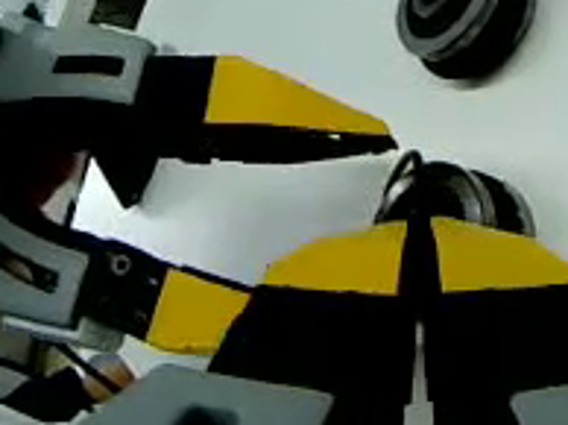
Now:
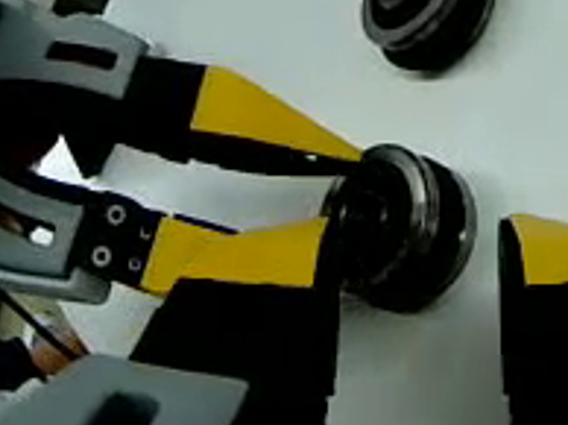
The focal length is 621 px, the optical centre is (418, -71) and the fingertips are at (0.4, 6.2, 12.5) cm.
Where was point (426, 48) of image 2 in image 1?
[467, 55]
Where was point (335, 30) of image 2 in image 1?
[371, 41]
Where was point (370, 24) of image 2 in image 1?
[406, 35]
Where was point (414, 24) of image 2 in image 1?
[454, 31]
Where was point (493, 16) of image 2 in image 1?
[535, 16]
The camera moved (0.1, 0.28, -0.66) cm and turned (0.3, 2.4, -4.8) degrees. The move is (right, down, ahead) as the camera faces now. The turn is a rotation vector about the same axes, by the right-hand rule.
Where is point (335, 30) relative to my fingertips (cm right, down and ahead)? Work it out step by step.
In image 1: (371, 41)
Lens distortion: small
Corrected for the turn = (371, 41) rotated by (-0.3, -2.4, 4.8) degrees = (335, 39)
Shift in y = 39 − 30 = 9 px, too small to triangulate
Depth ≈ 24.2 cm
Right of the camera = (x − centre x) × depth ÷ focal length = (335 − 418) × 24.2 ÷ 621 = -3.2 cm
Down from the camera = (y − centre y) × depth ÷ focal length = (30 − (-71)) × 24.2 ÷ 621 = 3.9 cm
Offset = (right, down, depth) − fingertips = (-3.2, 3.9, 24.2) − (0.4, 6.2, 12.5) = (-3.6, -2.3, 11.7) cm
Between the fingers? no
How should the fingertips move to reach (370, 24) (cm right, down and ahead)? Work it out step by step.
In image 1: (406, 35)
Lens distortion: too large to triangulate
Depth ≈ 19.3 cm
Right of the camera = (x − centre x) × depth ÷ focal length = (370 − 418) × 19.3 ÷ 621 = -1.5 cm
Down from the camera = (y − centre y) × depth ÷ focal length = (24 − (-71)) × 19.3 ÷ 621 = 3.0 cm
Offset = (right, down, depth) − fingertips = (-1.5, 3.0, 19.3) − (0.4, 6.2, 12.5) = (-1.9, -3.2, 6.8) cm
Between the fingers? no
